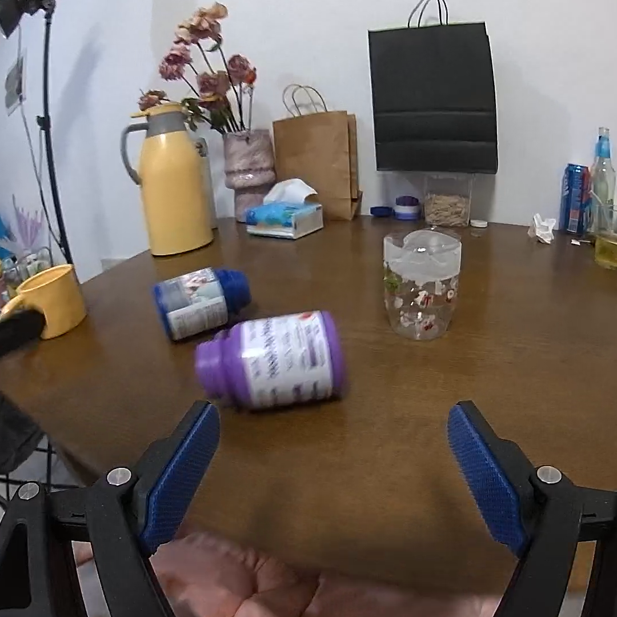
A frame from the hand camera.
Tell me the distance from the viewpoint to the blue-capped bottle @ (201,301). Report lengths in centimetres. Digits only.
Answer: 33.0
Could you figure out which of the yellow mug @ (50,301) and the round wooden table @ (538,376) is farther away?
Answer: yellow mug
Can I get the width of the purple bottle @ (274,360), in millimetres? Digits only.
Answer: 64
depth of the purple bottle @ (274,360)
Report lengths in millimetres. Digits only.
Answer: 227
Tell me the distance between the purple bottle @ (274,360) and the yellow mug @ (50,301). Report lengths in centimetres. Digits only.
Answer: 35.7
